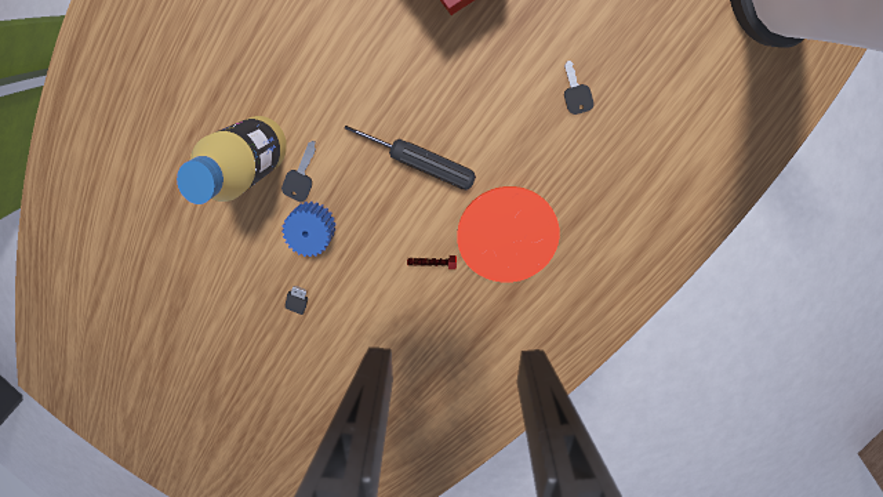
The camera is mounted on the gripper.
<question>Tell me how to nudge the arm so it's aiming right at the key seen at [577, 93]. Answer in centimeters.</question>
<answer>You'd go 10.1 cm to the right and 4.6 cm up.</answer>
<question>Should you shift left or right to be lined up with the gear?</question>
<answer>That's left.</answer>
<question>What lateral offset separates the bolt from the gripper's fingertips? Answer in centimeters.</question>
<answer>Probably 1.3 cm to the left.</answer>
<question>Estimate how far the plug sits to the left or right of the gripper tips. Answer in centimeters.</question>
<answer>That's 14.4 cm to the left.</answer>
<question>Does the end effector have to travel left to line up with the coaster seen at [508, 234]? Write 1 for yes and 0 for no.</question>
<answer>0</answer>
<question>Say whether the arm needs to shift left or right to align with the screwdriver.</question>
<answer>Left, as far as I can tell.</answer>
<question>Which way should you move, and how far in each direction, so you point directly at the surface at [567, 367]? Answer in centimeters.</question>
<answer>Slide 12.5 cm to the right and 22.7 cm down.</answer>
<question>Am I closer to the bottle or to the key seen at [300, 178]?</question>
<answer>Looks like the bottle.</answer>
